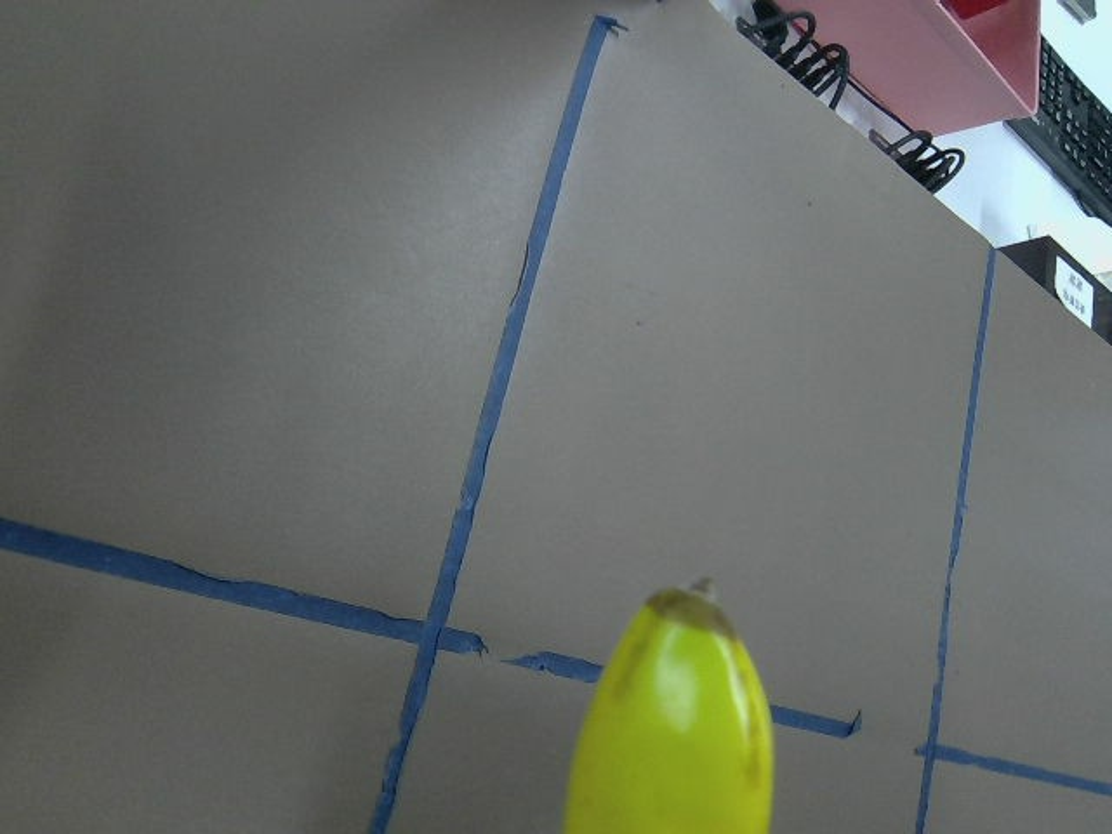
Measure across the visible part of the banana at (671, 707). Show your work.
Physical size ~ 3.2 cm
Opposite edges: (591, 707), (767, 707)
Size in pixels = 767 - 591 = 176 px
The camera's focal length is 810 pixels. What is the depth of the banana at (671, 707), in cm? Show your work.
Depth = focal length * physical size / size in pixels = 810 * 3.2 / 176 = 14.7 cm
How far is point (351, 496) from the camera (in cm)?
34.7
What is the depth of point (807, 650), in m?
0.499
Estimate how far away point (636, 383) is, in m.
0.441
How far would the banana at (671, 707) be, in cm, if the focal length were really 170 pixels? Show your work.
Depth = focal length * physical size / size in pixels = 170 * 3.2 / 176 = 3.1 cm
